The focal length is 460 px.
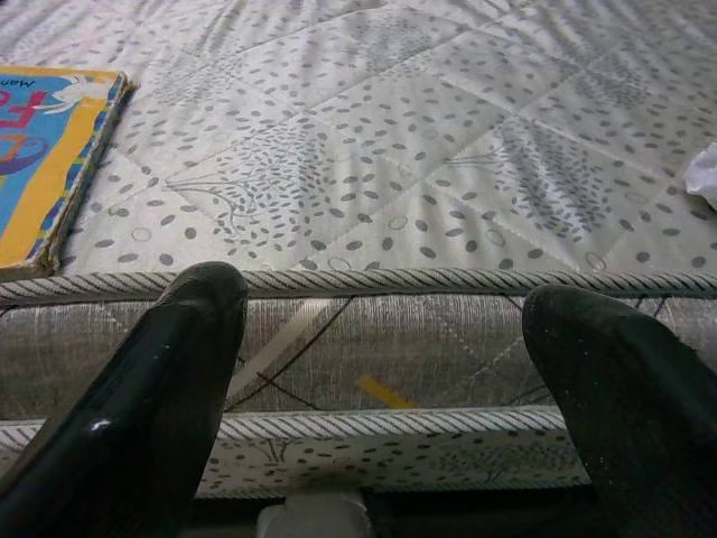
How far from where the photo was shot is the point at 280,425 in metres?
0.21

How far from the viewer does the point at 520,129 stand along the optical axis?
0.28 meters

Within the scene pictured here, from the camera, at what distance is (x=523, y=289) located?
20.2 cm

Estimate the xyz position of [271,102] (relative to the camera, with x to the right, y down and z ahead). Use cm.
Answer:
(-5.9, -10.9, 29.8)

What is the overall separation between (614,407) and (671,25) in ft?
1.57

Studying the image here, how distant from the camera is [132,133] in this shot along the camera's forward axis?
0.891 feet

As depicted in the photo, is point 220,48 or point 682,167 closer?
point 682,167

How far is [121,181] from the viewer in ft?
0.79

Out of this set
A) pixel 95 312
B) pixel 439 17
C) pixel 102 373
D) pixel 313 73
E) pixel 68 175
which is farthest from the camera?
pixel 439 17

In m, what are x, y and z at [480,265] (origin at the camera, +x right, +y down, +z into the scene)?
(0.054, -0.002, 0.210)

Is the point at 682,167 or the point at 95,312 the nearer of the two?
the point at 95,312

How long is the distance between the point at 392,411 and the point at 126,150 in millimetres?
207

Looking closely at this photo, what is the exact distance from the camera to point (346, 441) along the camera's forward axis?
24.9 centimetres

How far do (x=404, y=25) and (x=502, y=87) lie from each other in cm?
12.2

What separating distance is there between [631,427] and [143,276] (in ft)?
0.60

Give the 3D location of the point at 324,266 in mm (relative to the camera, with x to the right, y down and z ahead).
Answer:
(-17, -1, 206)

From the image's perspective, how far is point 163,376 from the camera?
0.203ft

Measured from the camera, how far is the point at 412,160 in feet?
0.85

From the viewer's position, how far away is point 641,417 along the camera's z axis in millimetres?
63

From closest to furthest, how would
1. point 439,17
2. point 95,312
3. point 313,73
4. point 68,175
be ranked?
point 95,312 < point 68,175 < point 313,73 < point 439,17

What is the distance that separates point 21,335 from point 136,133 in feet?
0.45

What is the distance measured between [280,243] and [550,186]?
14.8 centimetres

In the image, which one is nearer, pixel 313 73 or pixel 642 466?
pixel 642 466
